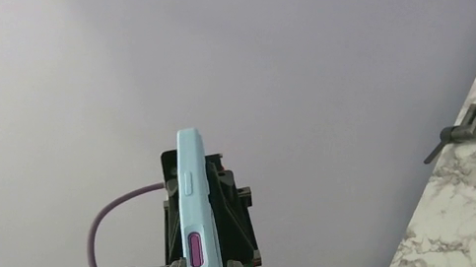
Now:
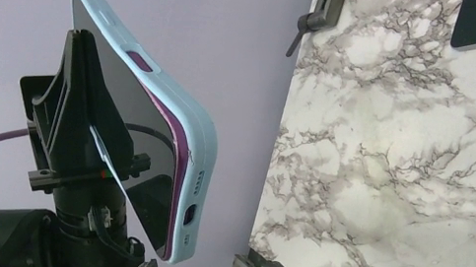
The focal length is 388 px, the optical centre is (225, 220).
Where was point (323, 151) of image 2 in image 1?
[454, 263]
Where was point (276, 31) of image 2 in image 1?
[416, 138]
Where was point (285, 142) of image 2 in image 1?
[410, 246]
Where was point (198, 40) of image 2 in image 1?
[337, 139]
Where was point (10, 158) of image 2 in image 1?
[153, 215]
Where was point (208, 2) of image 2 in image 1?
[352, 107]
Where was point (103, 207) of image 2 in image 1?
out of view
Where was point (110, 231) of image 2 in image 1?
moved
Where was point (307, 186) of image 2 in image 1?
out of view
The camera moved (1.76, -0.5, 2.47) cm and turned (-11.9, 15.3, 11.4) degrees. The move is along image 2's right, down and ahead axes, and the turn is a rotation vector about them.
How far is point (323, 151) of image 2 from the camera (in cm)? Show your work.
In image 1: (454, 263)
Lens distortion: small
Without the rotation = (454, 263) rotated by (11.9, -15.3, -11.4) degrees = (328, 150)
Shift in x = 328 - 323 = 5 px, too small to triangulate
Depth ≈ 57.8 cm
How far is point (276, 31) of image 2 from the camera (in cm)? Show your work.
In image 1: (416, 138)
Lens distortion: small
Without the rotation = (416, 138) rotated by (11.9, -15.3, -11.4) degrees = (282, 33)
Shift in x = 282 - 276 = 6 px, too small to triangulate
Depth ≈ 71.8 cm
